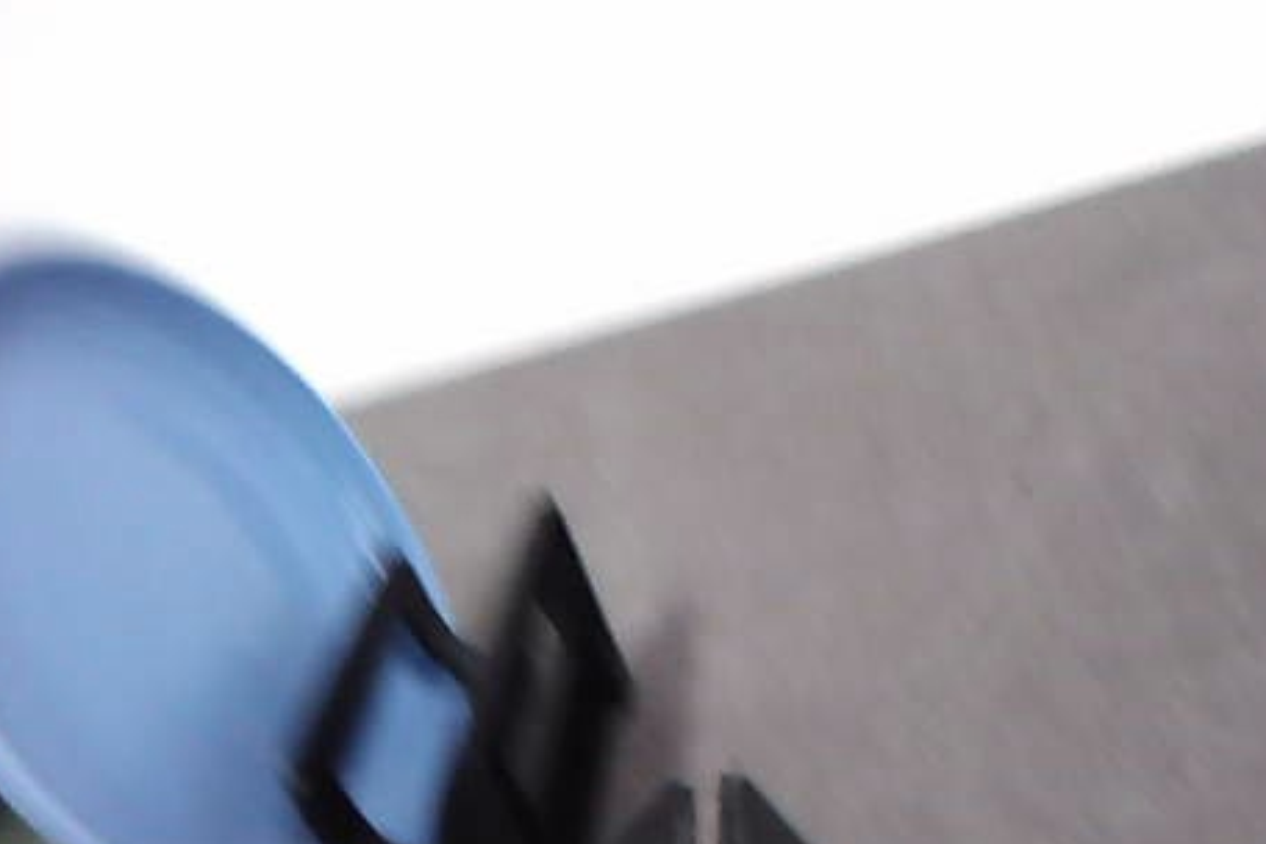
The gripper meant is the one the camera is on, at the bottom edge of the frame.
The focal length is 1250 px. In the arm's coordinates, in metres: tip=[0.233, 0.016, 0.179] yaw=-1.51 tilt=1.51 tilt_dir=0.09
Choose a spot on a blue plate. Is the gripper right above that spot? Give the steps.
Blue plate: at (140, 592)
Where the gripper would land: below the image
Gap right in the image ≈ -0.176 m
Gap up in the image ≈ 0.207 m
Image right, in the arm's axes = (cos(yaw), sin(yaw)) = (cos(-1.51), sin(-1.51)) = (0.061, -0.998)
Image up, in the arm's axes = (-sin(yaw), cos(yaw)) = (0.998, 0.061)
Move = gap right * image right + gap up * image up = -0.176 * (0.061, -0.998) + 0.207 * (0.998, 0.061) = (0.196, 0.188) m
Target = tip + move = (0.233, 0.016) + (0.196, 0.188) = (0.429, 0.204) m
Distance to move = sqrt(0.196^2 + 0.188^2) = 0.272 m
Lined up (within 0.02 m)? 0.272 >= 0.02, so no
